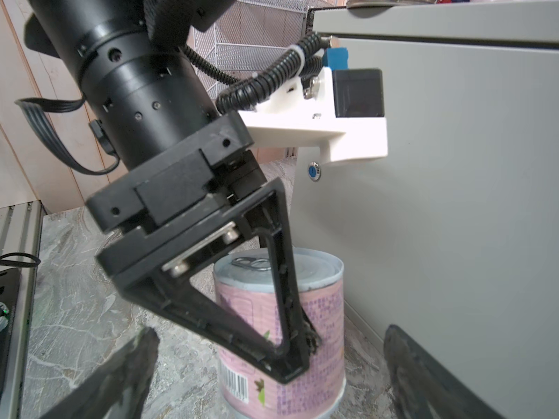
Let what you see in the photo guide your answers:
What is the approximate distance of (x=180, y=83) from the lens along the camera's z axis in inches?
4.14

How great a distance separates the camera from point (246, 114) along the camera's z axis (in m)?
0.108

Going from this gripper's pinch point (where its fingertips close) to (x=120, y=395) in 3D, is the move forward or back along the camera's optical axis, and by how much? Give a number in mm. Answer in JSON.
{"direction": "back", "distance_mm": 26}

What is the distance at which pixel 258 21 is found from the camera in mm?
577

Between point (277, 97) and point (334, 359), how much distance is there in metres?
0.132

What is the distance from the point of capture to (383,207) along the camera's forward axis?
27.0 centimetres

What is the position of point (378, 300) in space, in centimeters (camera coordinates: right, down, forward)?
(12.6, 10.9, 30.8)

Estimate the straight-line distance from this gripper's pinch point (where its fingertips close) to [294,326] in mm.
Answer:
13

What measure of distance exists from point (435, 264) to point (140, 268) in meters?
0.258

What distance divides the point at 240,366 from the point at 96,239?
460mm

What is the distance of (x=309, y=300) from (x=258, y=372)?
0.126ft

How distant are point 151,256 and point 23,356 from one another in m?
0.363

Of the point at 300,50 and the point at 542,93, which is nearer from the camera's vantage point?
the point at 300,50

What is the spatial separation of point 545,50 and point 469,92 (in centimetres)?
3.9

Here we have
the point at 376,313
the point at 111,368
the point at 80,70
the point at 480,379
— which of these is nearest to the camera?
the point at 111,368

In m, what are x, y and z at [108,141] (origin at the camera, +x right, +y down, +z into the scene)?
(-0.085, -0.032, 0.112)

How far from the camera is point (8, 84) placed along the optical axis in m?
0.403

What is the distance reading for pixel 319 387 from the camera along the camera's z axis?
0.367 ft

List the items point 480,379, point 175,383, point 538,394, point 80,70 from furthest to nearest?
point 175,383 → point 480,379 → point 538,394 → point 80,70

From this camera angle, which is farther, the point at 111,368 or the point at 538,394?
the point at 538,394

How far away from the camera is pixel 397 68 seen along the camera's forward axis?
0.725 ft

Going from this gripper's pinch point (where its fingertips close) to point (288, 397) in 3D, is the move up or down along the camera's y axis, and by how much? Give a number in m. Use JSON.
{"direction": "down", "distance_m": 0.031}

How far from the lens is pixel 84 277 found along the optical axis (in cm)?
36.4

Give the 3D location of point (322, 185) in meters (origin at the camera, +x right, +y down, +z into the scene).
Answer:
(0.061, -0.033, 0.341)

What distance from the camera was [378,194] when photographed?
0.888 feet

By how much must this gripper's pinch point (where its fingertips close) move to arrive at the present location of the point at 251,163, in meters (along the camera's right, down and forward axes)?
(-0.008, -0.069, 0.013)
